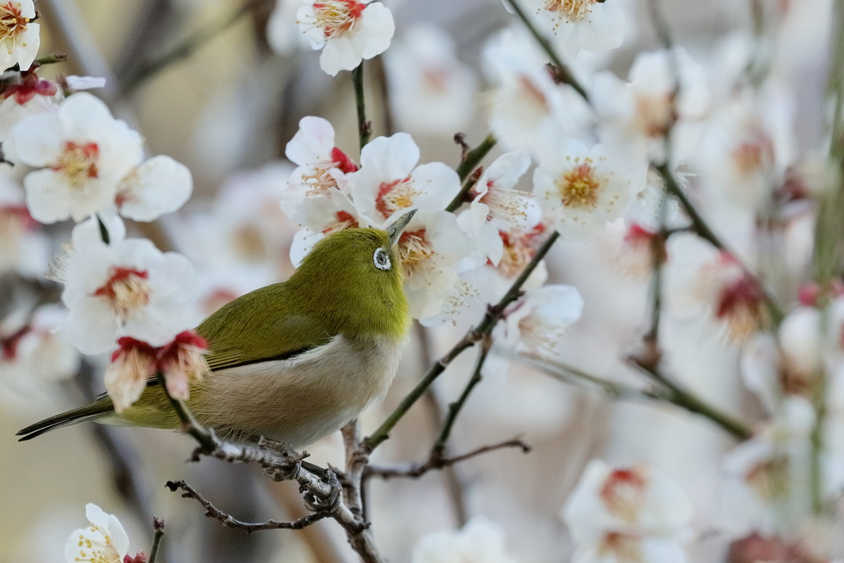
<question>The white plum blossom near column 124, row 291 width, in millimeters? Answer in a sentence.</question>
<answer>From the image, the width of the white plum blossom near column 124, row 291 is estimated at 25mm.</answer>
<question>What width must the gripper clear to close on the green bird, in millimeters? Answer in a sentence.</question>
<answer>A grasp on the green bird requires a jaw opening of about 40mm.</answer>
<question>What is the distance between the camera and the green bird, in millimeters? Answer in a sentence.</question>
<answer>The estimated depth of the green bird from the camera is 328mm.</answer>
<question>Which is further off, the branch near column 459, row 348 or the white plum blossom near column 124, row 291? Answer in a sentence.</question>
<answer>In this photo, of the branch near column 459, row 348 and the white plum blossom near column 124, row 291, the more distant one is the branch.</answer>
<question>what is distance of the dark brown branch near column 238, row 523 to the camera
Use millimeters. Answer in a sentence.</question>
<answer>The depth of the dark brown branch near column 238, row 523 is 282mm.</answer>
